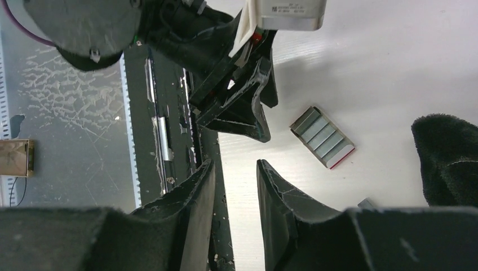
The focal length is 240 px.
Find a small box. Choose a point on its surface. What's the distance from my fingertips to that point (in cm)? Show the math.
Where the fingertips would meet: pixel (235, 163), depth ~ 15.0 cm
Small box: pixel (17, 149), depth ~ 50.4 cm
Forward = object depth - fingertip depth = 50.4 - 15.0 = 35.4 cm
Right of the fingertips ~ -45.9 cm
Down from the fingertips ~ 1.0 cm
Total distance = sqrt(forward**2 + right**2 + down**2) = sqrt(35.4**2 + (-45.9)**2 + 1.0**2) = 58.0 cm
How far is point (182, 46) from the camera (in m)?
0.196
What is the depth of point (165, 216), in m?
0.066
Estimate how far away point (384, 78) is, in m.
0.277
